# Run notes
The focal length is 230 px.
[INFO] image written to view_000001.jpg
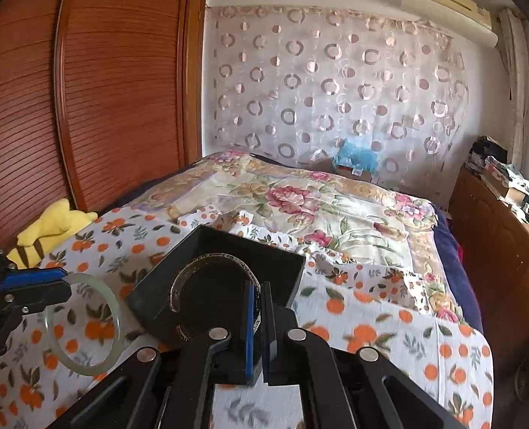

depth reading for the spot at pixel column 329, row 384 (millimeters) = 51
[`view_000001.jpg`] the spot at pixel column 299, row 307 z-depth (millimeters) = 234
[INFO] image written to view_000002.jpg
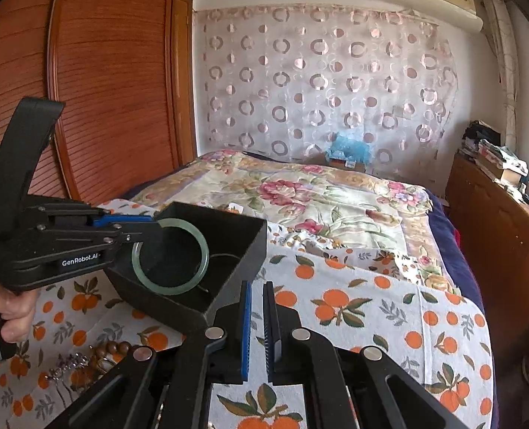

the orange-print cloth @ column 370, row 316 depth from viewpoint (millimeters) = 196
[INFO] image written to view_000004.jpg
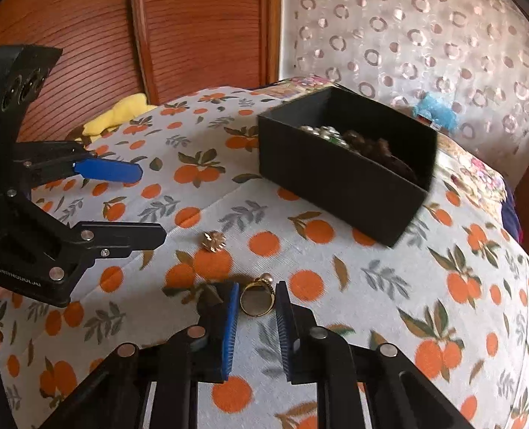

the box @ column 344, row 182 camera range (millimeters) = 142
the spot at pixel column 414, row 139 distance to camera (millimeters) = 185
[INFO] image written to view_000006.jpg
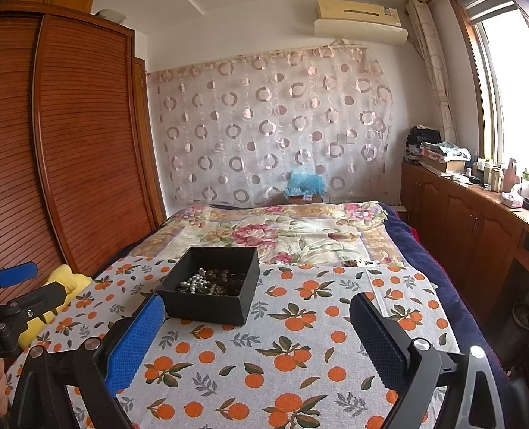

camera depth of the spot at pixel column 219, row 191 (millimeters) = 2265
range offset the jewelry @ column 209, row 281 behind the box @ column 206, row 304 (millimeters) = 86
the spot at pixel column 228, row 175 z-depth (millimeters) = 2197
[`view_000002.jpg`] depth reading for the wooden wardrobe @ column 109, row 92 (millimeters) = 739
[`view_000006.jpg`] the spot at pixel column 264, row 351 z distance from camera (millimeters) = 245
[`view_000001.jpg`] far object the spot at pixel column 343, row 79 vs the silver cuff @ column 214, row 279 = spot at pixel column 343, row 79
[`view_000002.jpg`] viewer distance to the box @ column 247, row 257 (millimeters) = 199
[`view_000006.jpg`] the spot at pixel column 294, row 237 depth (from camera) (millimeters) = 1139
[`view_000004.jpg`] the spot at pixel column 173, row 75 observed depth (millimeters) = 751
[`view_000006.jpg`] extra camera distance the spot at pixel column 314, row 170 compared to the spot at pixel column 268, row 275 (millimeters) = 1702
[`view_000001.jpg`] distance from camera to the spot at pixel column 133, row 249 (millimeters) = 294
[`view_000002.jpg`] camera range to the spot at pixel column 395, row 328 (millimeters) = 180
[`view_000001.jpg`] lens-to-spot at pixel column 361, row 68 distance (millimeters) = 1436
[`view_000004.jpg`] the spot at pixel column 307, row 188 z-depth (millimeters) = 168
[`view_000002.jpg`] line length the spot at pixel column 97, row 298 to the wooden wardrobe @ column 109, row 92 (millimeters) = 969
